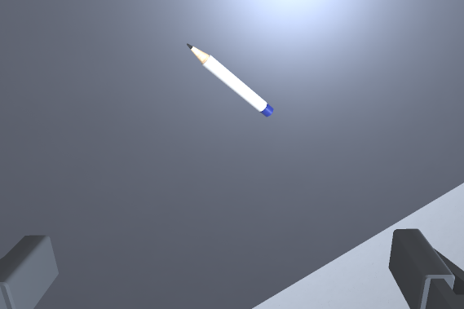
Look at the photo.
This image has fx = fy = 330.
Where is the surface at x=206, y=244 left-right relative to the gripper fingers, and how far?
4.3 centimeters to the left
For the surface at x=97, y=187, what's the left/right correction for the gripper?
14.1 centimeters to the left
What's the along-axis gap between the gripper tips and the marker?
~21.2 centimeters
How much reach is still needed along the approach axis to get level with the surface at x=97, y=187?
~20.1 centimeters
